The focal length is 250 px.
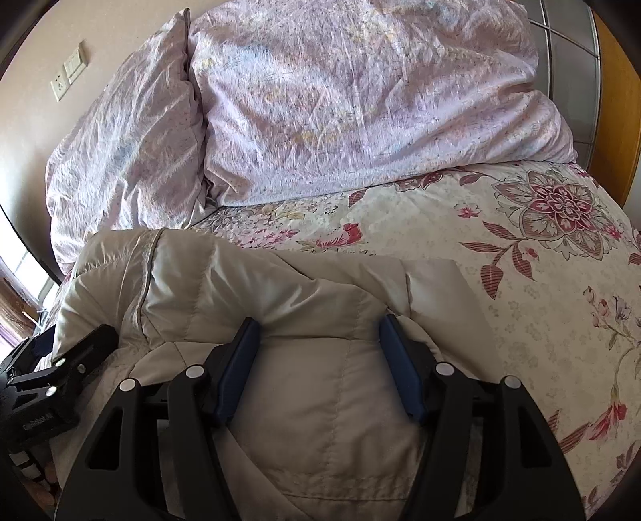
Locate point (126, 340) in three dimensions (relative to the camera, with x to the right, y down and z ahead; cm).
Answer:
(-10.9, 4.5, 10.2)

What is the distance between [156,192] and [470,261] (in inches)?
14.73

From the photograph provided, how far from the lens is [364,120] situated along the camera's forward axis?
236 mm

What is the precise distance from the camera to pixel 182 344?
10.1cm

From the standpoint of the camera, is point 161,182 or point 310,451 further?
point 161,182

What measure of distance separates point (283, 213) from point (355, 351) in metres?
0.192

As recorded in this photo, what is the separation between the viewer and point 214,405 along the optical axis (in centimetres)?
5.9

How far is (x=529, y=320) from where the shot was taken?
109mm

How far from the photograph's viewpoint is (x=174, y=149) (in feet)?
0.918

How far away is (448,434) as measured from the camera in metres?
0.044

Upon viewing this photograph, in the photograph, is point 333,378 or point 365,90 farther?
point 365,90

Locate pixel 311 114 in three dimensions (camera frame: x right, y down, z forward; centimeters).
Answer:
(-1.1, -16.4, 24.2)

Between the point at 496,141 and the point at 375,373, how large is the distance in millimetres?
283

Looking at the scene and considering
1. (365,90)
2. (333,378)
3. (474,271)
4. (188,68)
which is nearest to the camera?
(333,378)

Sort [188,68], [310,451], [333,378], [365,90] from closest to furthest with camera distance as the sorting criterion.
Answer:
1. [310,451]
2. [333,378]
3. [365,90]
4. [188,68]

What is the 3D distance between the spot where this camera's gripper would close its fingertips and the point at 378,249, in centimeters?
8.7

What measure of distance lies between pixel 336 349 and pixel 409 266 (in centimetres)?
5.5

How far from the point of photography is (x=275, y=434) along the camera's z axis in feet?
0.236

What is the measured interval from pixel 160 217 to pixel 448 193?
36.5 cm

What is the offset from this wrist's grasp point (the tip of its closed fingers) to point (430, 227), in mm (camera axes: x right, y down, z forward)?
(90, -64, 62)

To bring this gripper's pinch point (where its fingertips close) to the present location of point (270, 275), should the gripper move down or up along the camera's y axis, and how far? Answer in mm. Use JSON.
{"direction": "up", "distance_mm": 30}

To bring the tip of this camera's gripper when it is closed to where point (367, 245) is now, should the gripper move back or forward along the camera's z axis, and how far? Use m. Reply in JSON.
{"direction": "forward", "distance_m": 0.065}

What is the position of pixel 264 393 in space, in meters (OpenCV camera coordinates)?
(-0.022, 0.053, 0.086)

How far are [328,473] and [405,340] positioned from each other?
5.8 cm

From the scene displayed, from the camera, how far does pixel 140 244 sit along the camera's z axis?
0.114 meters

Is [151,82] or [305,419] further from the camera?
[151,82]

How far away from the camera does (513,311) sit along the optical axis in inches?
4.64
